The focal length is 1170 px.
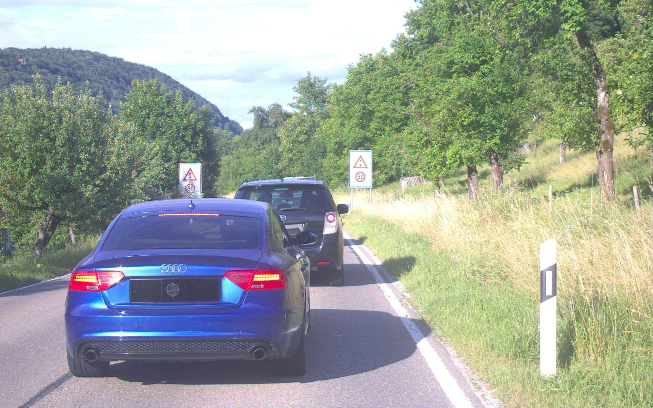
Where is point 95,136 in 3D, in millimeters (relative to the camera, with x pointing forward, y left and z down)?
(40583, 7983, -2191)

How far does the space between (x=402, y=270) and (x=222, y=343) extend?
40.1 feet

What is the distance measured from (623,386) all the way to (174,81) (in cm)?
6641

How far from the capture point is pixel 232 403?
8.13m

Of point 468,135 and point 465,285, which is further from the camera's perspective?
point 468,135

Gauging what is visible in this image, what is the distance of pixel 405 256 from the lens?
23.2 m

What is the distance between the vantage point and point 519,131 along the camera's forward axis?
1414 inches

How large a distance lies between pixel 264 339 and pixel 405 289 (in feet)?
30.5

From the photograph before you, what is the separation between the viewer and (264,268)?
27.0 feet

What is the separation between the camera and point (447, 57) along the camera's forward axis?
3564cm

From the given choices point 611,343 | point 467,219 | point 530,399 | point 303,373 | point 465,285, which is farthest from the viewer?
point 467,219

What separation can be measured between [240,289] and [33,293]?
34.5 ft

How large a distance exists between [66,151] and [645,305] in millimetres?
31756

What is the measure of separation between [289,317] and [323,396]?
709 millimetres

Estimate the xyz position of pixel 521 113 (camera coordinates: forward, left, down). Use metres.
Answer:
(35.02, -5.93, -2.59)

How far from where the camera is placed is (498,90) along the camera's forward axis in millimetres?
34908

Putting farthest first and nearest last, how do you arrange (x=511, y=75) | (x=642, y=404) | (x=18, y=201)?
(x=18, y=201)
(x=511, y=75)
(x=642, y=404)

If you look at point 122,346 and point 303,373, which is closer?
point 122,346

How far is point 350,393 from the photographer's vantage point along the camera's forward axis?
28.0ft

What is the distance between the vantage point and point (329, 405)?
26.3 ft

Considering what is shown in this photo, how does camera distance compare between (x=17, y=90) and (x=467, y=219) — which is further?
(x=17, y=90)

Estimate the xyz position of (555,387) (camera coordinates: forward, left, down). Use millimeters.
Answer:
(8198, -1623, 1312)

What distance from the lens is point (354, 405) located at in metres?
8.08
